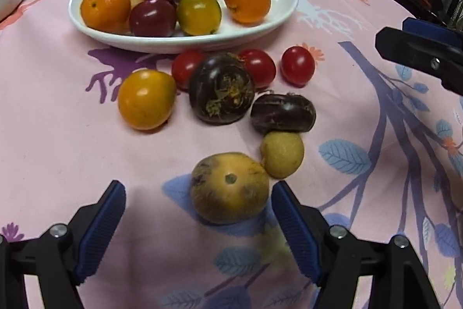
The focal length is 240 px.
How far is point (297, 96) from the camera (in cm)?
13.0
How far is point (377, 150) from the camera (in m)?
0.150
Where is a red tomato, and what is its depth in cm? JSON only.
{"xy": [296, 64], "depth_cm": 17.4}
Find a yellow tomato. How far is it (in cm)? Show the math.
Position in the image: (146, 96)
Edges: (137, 129), (153, 70)
Apparent span = sqrt((153 - 137)^2 + (129 - 70)^2) = 61 px
True span ≈ 3.9 cm
Depth = focal length * true span / apparent span = 240 * 3.9 / 61 = 15.3 cm
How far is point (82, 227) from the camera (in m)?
0.075
